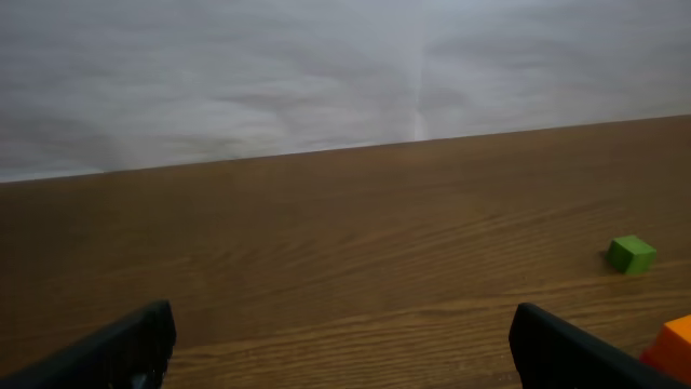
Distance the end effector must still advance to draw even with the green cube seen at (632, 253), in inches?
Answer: about 8.9in
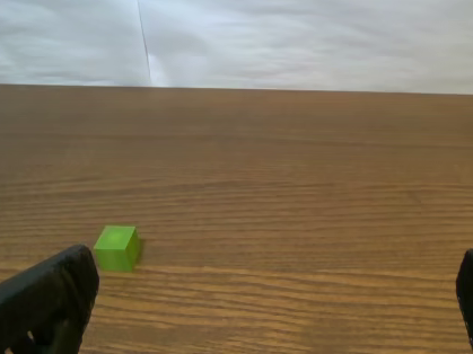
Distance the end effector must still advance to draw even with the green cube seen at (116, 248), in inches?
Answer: about 6.1in
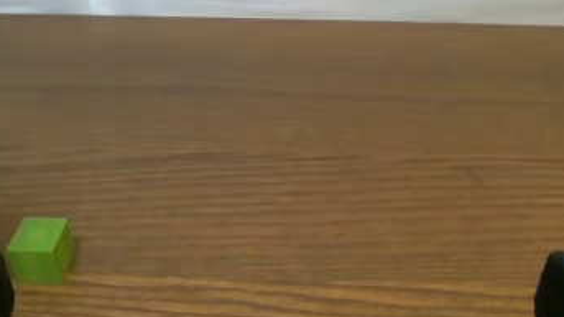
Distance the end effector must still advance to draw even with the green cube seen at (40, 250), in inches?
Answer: about 6.1in
